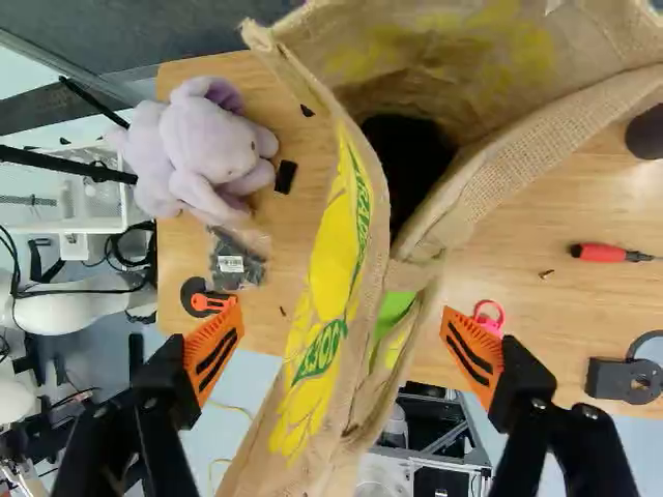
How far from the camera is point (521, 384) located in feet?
0.357

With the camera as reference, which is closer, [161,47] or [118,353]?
[161,47]

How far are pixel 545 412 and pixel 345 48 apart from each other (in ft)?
0.695

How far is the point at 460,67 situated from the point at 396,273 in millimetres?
187

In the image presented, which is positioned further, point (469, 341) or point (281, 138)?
point (281, 138)

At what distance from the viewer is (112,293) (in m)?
0.623

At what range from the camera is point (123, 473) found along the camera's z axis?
9.8 cm

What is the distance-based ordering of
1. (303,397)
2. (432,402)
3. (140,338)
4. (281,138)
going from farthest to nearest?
(140,338), (432,402), (281,138), (303,397)

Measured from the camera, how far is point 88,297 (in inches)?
23.16

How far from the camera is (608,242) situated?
370mm

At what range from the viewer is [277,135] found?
1.550 ft

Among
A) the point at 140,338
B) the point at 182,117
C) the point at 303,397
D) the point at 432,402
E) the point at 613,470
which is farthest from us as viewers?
the point at 140,338

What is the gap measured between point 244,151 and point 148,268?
2.253 feet

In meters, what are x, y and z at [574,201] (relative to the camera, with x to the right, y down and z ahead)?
(0.358, -0.089, 0.375)

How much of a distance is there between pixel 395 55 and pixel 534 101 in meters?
0.109

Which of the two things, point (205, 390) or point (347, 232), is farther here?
point (347, 232)

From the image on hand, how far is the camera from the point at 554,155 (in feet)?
0.398

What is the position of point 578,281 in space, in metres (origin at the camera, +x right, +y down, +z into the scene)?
(0.372, 0.034, 0.384)

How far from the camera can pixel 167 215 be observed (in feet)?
1.702

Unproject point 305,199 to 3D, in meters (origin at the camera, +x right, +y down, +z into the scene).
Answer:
(-0.069, -0.114, 0.473)

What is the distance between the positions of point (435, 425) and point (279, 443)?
31.80 inches

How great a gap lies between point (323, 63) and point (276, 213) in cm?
35.8

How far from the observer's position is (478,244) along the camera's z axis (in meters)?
0.412
